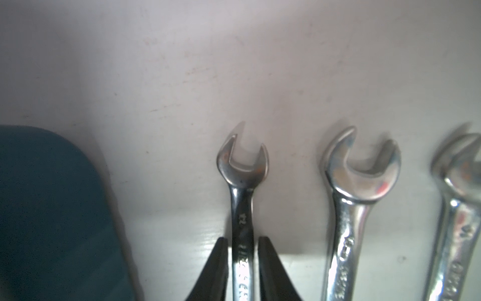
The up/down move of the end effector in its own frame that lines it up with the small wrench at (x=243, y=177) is 1.5 inches up.
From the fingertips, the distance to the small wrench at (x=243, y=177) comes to 1.5 inches.
